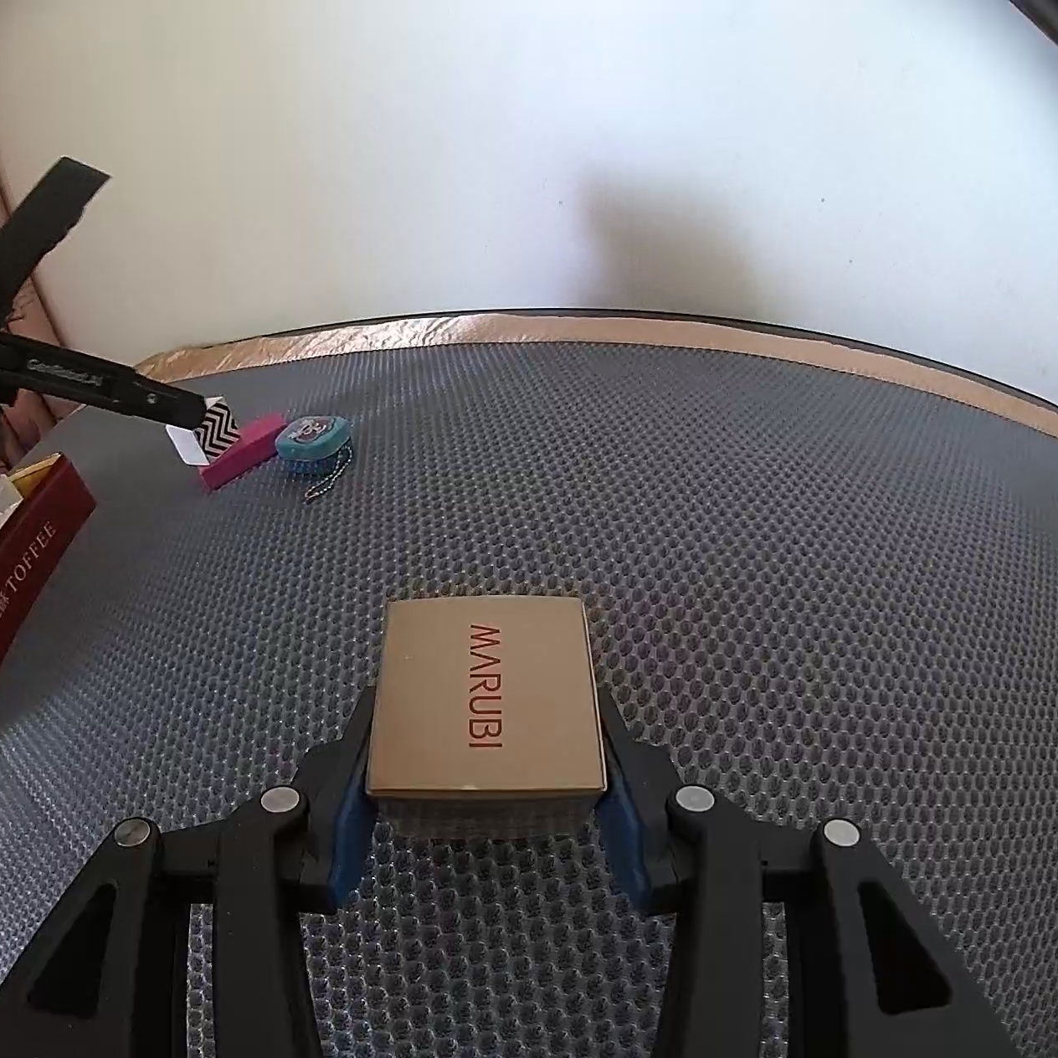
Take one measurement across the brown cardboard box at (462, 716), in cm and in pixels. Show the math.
Physical span ≈ 4.0 cm
Endpoints: (373, 718), (596, 715)
Span in the image = √((596 − 373)² + (718 − 715)²) = 223 px
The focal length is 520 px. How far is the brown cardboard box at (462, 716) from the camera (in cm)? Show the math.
Distance = focal length × physical span ÷ span in the image = 520 × 4.0 ÷ 223 = 9.3 cm
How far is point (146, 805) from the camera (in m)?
0.14
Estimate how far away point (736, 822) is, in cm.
6.1
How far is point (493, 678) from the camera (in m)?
0.09
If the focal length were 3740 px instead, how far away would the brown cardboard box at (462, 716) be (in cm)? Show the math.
Distance = focal length × physical span ÷ span in the image = 3740 × 4.0 ÷ 223 = 67.1 cm
